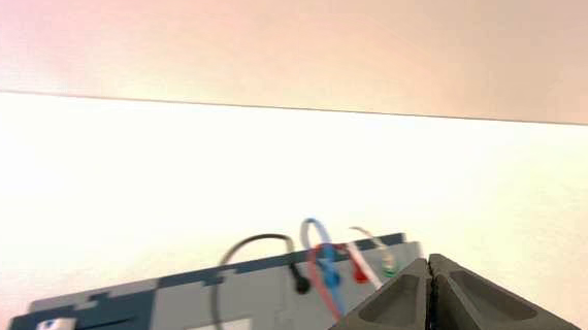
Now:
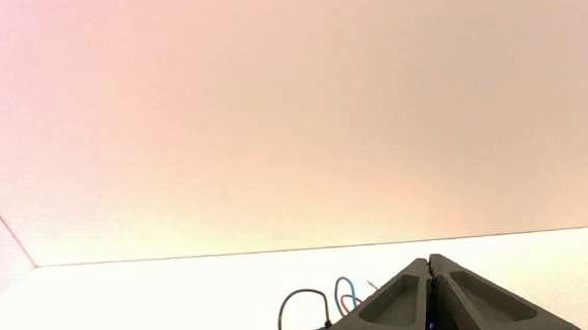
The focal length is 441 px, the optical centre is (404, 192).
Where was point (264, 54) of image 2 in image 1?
out of view
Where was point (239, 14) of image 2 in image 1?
out of view
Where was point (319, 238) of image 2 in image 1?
[290, 97]
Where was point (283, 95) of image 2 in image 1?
out of view
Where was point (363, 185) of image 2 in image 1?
[353, 36]
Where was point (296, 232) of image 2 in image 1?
[260, 86]
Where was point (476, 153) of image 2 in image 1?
[519, 11]
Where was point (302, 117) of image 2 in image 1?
out of view
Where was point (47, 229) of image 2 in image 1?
out of view
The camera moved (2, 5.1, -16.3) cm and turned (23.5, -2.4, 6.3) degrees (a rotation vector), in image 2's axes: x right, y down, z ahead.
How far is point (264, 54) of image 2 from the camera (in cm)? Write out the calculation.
In image 1: out of view, so can't triangulate
Estimated depth ~ 58.7 cm
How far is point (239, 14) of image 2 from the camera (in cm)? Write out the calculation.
In image 1: out of view, so can't triangulate
Estimated depth ~ 56.5 cm
